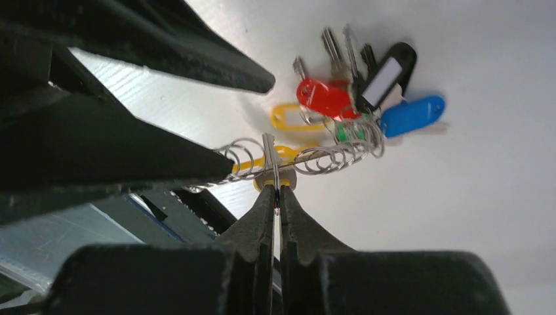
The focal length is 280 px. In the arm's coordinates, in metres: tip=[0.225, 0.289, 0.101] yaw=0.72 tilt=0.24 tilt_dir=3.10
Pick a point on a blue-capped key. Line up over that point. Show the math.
Blue-capped key: at (410, 116)
Where the gripper would land: (297, 107)
Gap right in the picture ≈ 0.082 m
Gap up in the picture ≈ 0.001 m
Picture right, in the arm's axes = (cos(yaw), sin(yaw)) = (cos(0.72), sin(0.72)) = (0.752, 0.659)
Picture up, in the arm's axes = (-sin(yaw), cos(yaw)) = (-0.659, 0.752)
Move = gap right · picture right + gap up · picture up = 0.082 · (0.752, 0.659) + 0.001 · (-0.659, 0.752) = (0.061, 0.055) m
Target = tip + move = (0.225, 0.289) + (0.061, 0.055) = (0.286, 0.344) m
Length of the move = √(0.061² + 0.055²) = 0.082 m
Lined up already (within 0.02 m)? 0.082 ≥ 0.02, so no
